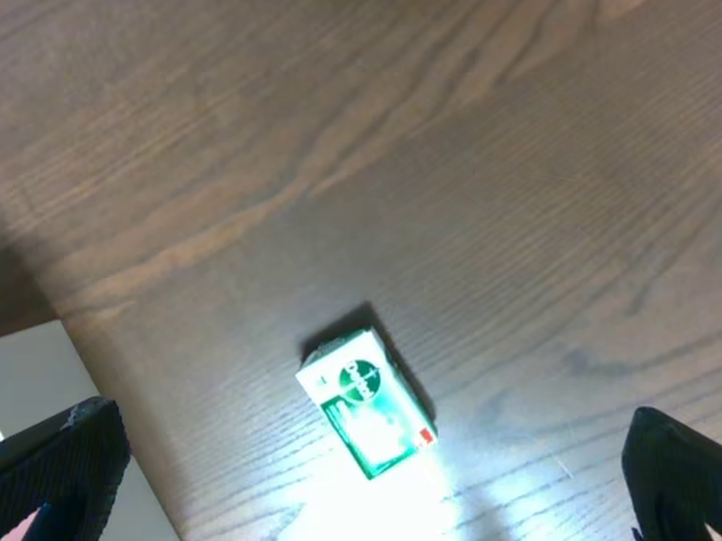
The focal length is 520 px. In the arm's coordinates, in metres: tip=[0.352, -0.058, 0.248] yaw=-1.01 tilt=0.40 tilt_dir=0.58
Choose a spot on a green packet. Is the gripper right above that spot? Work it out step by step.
Green packet: at (352, 381)
Going straight down, the gripper lands at: (374, 295)
Error right in the image ≈ -0.013 m
Error up in the image ≈ -0.051 m
Image right, in the arm's axes = (cos(yaw), sin(yaw)) = (cos(-1.01), sin(-1.01)) = (0.532, -0.847)
Image up, in the arm's axes = (-sin(yaw), cos(yaw)) = (0.847, 0.532)
Move = error right * image right + error up * image up = -0.013 * (0.532, -0.847) + (-0.051) * (0.847, 0.532) = (-0.050, -0.016) m
Goal = tip + move = (0.352, -0.058) + (-0.050, -0.016) = (0.302, -0.074) m
Length of the move = sqrt((-0.050)^2 + (-0.016)^2) = 0.052 m
Lined up (within 0.02 m)? 0.052 >= 0.02, so no
